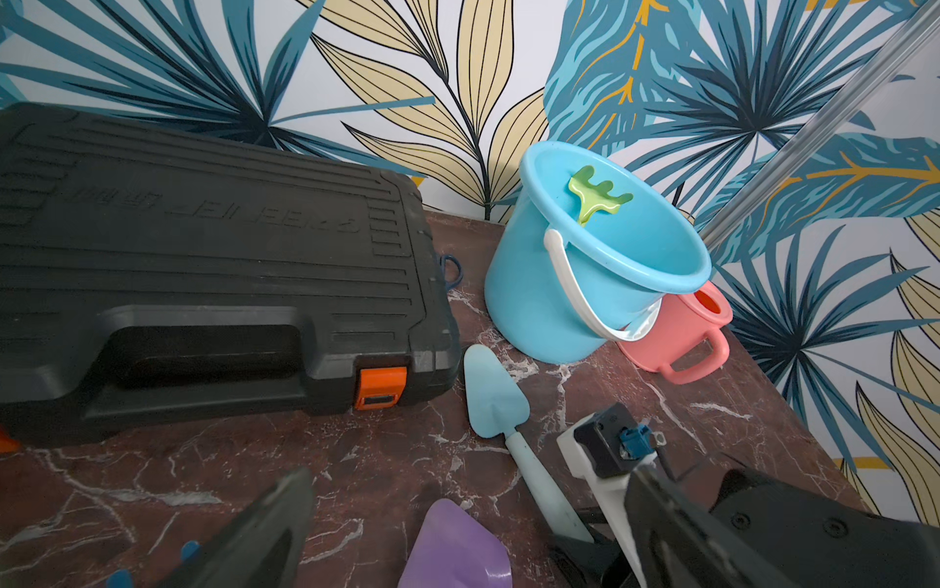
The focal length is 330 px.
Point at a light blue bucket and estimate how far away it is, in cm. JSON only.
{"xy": [573, 278], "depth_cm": 27.5}
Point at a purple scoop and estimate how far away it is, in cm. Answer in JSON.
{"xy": [458, 556], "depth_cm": 24.9}
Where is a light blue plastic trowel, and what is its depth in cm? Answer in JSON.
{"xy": [497, 405], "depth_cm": 34.9}
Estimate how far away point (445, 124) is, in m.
0.481
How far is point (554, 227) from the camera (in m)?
0.278
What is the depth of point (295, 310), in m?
0.252
